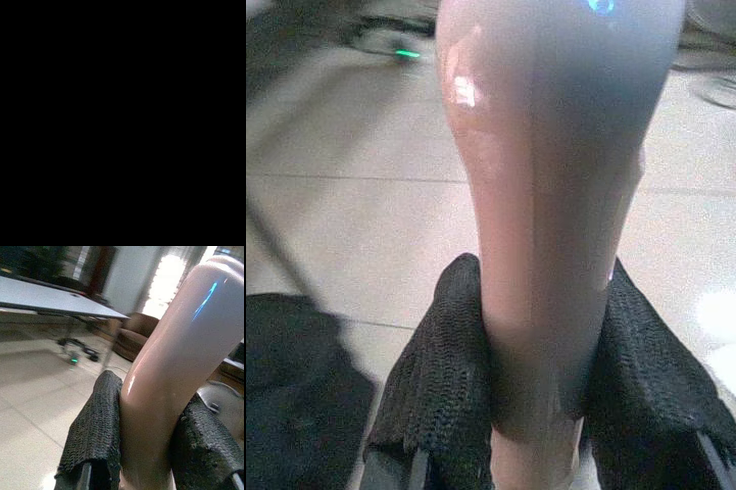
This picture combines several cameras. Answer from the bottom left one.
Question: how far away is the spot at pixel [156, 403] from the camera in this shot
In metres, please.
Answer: 0.066m

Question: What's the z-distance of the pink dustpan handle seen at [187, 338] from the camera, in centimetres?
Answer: 6.3cm

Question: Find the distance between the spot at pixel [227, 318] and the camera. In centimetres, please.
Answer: 6.2cm

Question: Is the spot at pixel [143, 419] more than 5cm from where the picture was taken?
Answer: yes

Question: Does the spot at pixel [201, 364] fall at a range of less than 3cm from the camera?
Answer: no

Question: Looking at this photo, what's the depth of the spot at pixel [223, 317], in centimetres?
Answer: 6.2cm

